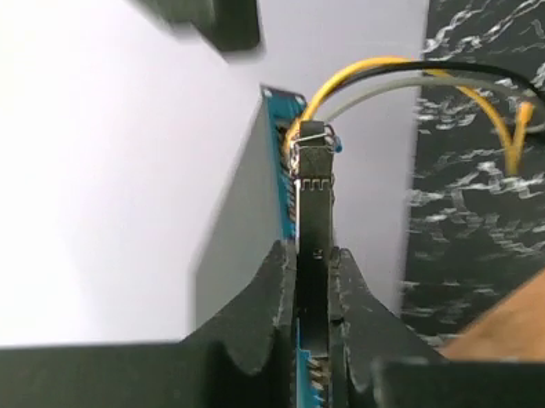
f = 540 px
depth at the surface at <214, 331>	8.7 cm.
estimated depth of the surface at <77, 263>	68.7 cm.
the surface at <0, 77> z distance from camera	68.7 cm.
